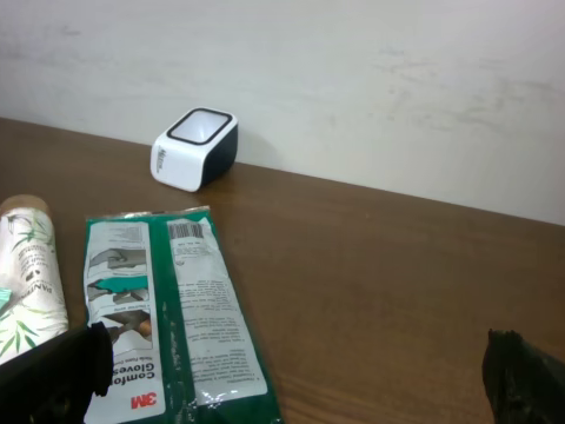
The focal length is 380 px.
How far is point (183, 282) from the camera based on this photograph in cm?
34.7

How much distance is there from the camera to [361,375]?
30.1cm

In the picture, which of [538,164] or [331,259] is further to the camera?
[538,164]

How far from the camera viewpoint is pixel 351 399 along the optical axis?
0.280 metres

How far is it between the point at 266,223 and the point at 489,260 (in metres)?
0.278

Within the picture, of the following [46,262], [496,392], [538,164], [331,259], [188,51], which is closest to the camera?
[496,392]

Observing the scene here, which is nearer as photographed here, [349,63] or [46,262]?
[46,262]

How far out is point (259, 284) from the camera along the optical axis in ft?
1.267

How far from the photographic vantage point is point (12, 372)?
0.070m

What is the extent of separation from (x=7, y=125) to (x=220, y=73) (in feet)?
1.429

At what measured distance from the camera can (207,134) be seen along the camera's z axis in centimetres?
54.9

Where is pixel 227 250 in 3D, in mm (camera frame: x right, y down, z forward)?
(-61, 43, 431)

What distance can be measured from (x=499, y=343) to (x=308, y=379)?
228mm

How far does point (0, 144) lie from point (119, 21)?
28.3 centimetres

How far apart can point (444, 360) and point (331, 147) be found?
37.0cm

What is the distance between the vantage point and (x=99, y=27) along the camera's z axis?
61.3cm

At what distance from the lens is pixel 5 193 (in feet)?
1.624

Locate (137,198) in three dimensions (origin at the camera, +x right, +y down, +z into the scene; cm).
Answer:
(-19.6, -1.8, 51.6)

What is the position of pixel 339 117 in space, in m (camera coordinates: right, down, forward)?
(0.087, -0.144, 0.579)

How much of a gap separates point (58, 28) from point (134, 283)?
20.89 inches

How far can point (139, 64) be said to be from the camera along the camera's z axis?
24.58 inches

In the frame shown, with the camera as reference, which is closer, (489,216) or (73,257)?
(73,257)

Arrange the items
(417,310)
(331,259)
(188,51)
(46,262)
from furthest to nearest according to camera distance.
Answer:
1. (188,51)
2. (331,259)
3. (417,310)
4. (46,262)
